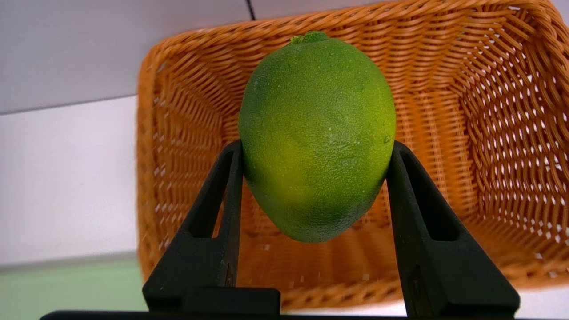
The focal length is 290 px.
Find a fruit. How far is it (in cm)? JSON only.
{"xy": [317, 116], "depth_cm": 9.8}
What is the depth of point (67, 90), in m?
0.276
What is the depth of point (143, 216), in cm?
18.7
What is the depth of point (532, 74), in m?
0.193
